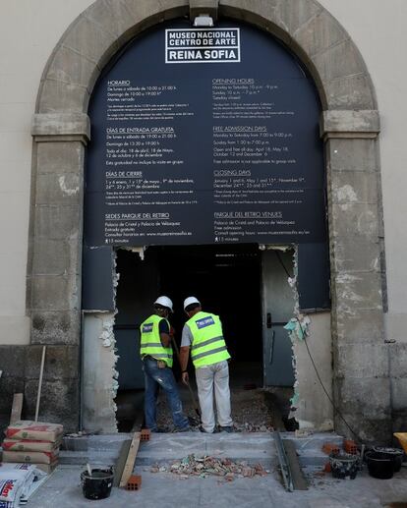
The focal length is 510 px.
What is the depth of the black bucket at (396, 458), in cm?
560.2
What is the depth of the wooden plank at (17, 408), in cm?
616.0
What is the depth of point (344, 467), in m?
5.44
